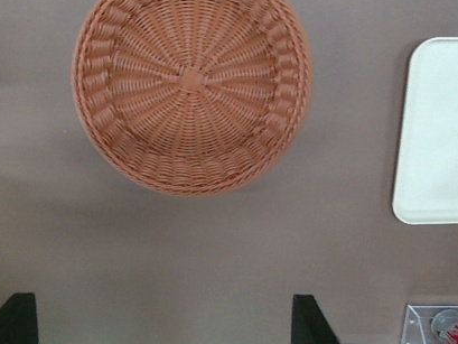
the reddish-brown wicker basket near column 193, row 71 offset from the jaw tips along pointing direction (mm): 426
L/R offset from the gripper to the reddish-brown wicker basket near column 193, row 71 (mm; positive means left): -5
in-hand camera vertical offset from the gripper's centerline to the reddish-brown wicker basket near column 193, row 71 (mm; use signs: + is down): -101
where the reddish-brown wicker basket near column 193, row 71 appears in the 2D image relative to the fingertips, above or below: above
